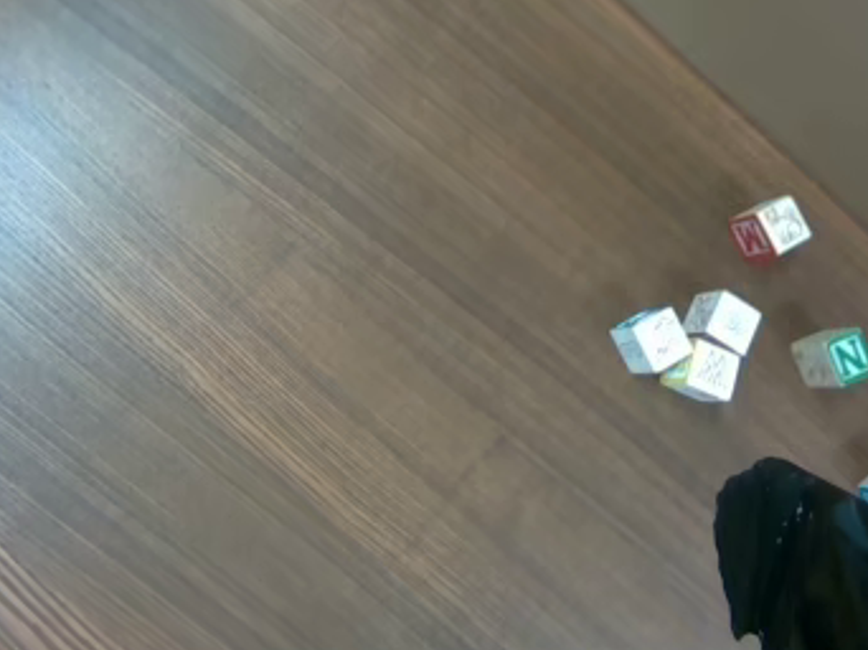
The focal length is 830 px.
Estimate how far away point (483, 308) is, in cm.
50.5
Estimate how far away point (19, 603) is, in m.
0.418
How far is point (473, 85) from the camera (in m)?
0.538
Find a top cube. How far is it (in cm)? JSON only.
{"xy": [767, 227], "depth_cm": 52.6}
